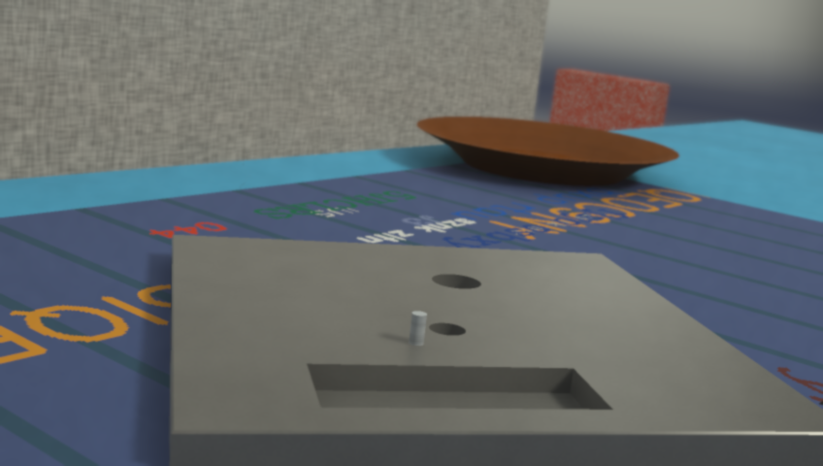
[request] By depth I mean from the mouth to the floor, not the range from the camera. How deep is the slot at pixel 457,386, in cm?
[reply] 0.7
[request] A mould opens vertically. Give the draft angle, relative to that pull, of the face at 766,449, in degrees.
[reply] 0
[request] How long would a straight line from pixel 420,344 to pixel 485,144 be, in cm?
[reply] 39.9
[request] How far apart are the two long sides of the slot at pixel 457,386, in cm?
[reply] 2.6
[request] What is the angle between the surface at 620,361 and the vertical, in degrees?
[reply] 90
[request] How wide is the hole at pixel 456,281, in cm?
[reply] 1.6
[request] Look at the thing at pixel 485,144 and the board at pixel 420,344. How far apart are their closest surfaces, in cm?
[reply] 15.8
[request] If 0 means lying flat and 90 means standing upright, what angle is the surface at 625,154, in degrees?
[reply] 26
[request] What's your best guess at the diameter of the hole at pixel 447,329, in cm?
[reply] 1.1
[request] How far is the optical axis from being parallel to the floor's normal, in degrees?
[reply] 76
